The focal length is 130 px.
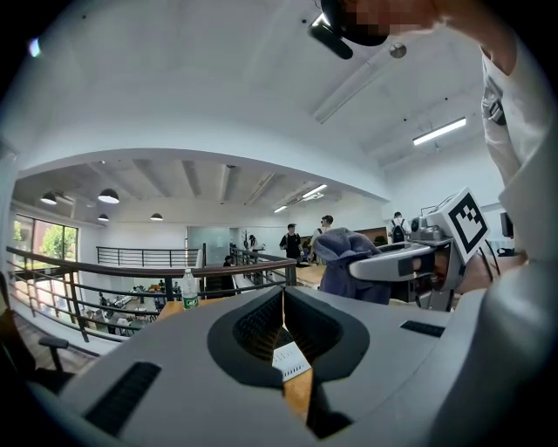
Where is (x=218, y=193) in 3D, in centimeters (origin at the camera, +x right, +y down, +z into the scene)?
(-259.1, -122.3, 525.8)

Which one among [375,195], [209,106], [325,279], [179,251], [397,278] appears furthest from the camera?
[179,251]

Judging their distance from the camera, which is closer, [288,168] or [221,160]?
[221,160]

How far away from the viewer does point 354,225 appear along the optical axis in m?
4.34

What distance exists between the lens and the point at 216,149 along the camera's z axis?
119.5cm

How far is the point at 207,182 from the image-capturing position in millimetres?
4446

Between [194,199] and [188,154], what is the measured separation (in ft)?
15.68

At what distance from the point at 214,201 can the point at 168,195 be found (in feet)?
6.60

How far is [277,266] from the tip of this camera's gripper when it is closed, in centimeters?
131.8

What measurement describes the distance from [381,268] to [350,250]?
0.145ft

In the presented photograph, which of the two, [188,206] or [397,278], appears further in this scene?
[188,206]

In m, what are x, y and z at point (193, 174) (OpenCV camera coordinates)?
(-2.919, -1.626, 3.864)

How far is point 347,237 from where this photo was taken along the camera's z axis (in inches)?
6.45

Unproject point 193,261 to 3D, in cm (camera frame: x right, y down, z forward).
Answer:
(-362.3, 166.4, 485.4)

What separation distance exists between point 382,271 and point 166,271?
1.38 metres

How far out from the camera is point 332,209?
5172 millimetres

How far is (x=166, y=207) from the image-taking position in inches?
176.00

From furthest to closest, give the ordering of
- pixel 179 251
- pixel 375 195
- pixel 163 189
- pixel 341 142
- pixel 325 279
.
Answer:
pixel 179 251 > pixel 163 189 > pixel 375 195 > pixel 341 142 > pixel 325 279

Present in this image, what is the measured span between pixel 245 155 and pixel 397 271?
1.54m

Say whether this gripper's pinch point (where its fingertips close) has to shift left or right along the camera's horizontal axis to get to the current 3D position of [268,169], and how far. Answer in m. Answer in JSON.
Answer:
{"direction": "left", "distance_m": 0.148}

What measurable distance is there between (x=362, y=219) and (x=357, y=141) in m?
2.55

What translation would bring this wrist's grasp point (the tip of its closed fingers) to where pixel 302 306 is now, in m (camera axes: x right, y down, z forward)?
(0.008, 0.004, -0.030)

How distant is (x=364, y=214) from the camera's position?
399.7 centimetres

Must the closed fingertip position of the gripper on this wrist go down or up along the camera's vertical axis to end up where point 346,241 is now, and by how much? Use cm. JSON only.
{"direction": "up", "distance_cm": 2.8}

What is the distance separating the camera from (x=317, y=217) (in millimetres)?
5544

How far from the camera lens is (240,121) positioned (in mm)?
1395

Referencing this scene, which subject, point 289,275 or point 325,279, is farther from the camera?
point 289,275
